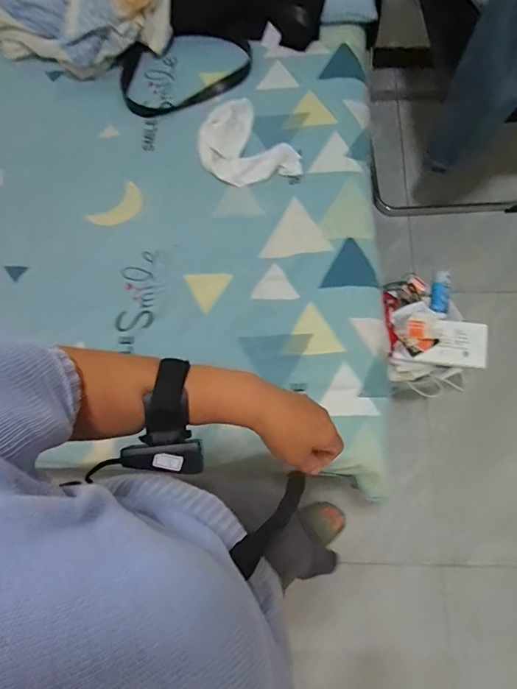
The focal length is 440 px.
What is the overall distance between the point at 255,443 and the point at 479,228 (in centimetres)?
118.8

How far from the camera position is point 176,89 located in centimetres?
110.7

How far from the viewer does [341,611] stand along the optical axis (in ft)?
3.92

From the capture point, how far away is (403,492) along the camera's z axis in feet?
4.24

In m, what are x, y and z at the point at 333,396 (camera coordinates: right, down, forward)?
(0.143, 0.099, 0.834)

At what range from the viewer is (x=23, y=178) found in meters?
1.07

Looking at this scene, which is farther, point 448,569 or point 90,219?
point 448,569

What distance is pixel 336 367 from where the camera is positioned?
0.85 meters

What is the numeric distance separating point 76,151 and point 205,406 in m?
0.98

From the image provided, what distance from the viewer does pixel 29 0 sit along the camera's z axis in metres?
1.04

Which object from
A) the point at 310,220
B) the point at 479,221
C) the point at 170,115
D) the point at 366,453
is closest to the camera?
the point at 366,453

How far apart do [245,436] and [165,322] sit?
11.14 inches

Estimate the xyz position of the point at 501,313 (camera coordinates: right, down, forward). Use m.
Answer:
(0.760, -0.096, 1.370)

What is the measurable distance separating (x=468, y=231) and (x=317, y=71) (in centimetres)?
80.7

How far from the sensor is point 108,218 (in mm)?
1001

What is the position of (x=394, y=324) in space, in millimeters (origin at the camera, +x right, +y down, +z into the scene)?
(338, -49, 1088)

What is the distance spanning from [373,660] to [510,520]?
0.54 meters

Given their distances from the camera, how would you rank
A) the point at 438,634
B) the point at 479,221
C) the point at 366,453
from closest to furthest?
the point at 366,453
the point at 438,634
the point at 479,221

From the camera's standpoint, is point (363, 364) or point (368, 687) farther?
point (368, 687)

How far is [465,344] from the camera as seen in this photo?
1064mm

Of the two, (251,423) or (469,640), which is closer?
(251,423)

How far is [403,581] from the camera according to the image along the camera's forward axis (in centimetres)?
121.7

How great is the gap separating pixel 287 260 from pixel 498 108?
58.2 centimetres
